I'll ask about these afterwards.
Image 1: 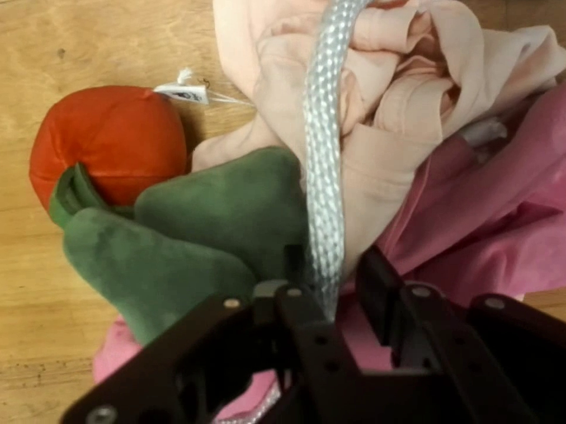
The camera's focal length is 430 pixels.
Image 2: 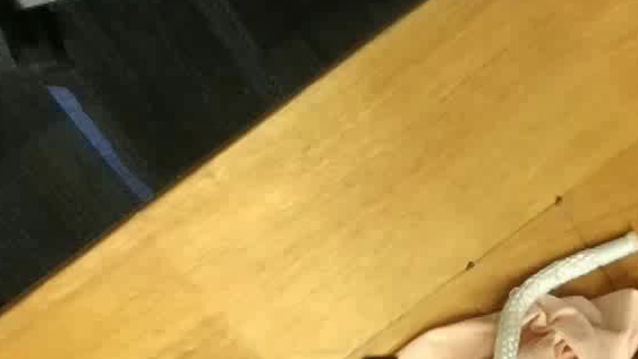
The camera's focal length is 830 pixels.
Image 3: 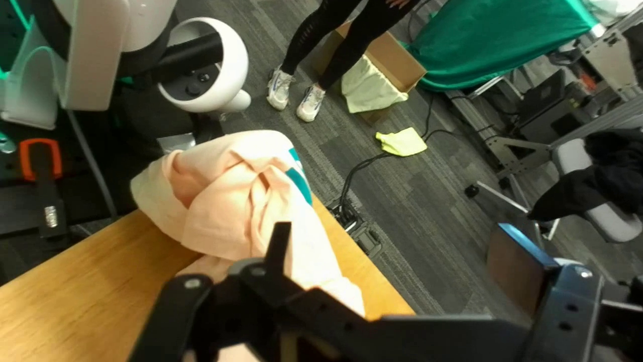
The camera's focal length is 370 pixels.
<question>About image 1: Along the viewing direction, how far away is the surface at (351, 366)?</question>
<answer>roughly 9.0 cm</answer>
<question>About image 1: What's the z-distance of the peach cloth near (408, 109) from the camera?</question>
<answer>roughly 17.2 cm</answer>
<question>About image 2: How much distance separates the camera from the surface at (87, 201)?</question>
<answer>roughly 136.2 cm</answer>
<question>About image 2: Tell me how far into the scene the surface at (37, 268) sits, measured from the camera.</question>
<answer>roughly 138.3 cm</answer>
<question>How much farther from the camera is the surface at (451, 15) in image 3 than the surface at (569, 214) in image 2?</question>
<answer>152.9 cm</answer>
